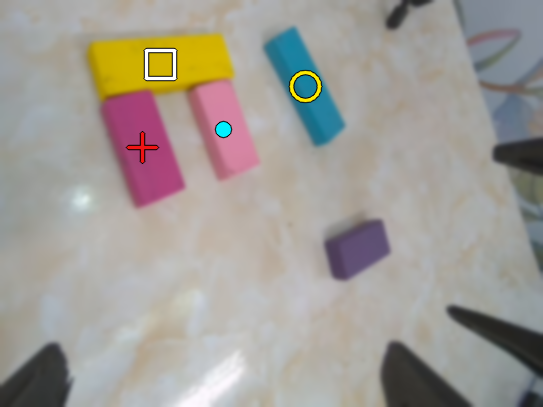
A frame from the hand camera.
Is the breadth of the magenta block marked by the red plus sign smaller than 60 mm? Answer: Yes
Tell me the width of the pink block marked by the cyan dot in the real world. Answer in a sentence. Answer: A grasp on the pink block marked by the cyan dot requires a jaw opening of about 31 mm.
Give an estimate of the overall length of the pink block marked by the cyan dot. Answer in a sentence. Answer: The longest side of the pink block marked by the cyan dot is approximately 59 mm.
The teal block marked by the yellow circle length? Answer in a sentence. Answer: Measured end to end, the teal block marked by the yellow circle is approximately 87 mm.
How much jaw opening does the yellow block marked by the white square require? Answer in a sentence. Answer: Measured across, the yellow block marked by the white square comes to 33 mm.
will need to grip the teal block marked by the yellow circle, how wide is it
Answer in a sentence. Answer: The teal block marked by the yellow circle is approximately 30 mm in width.
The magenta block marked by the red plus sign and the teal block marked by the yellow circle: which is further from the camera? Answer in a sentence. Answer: Of the pair the magenta block marked by the red plus sign and the teal block marked by the yellow circle, the one farther out is the teal block.
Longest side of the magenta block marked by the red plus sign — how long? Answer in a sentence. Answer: At its longest, the magenta block marked by the red plus sign measures roughly 59 mm.
